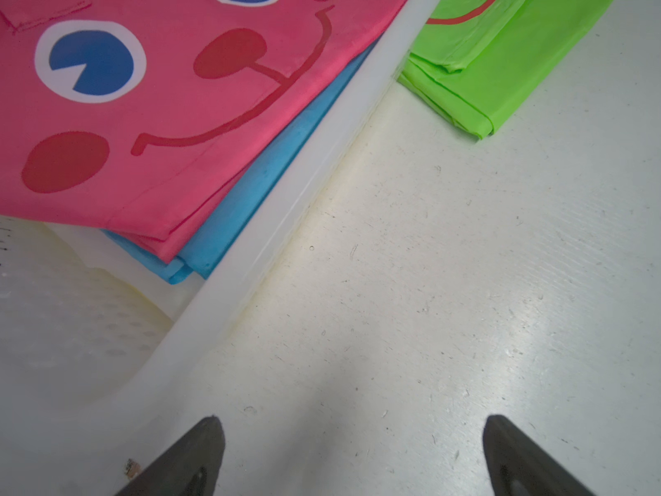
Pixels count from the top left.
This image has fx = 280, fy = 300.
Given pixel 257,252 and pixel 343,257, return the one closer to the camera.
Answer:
pixel 257,252
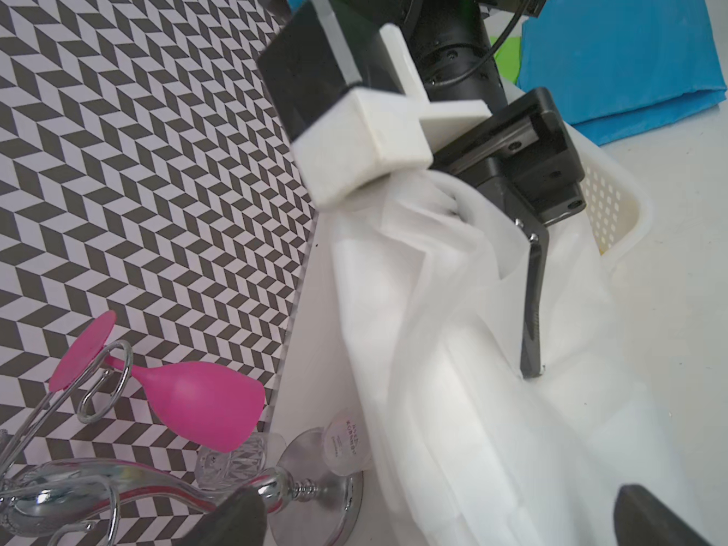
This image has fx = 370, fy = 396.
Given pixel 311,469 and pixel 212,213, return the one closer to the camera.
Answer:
pixel 311,469
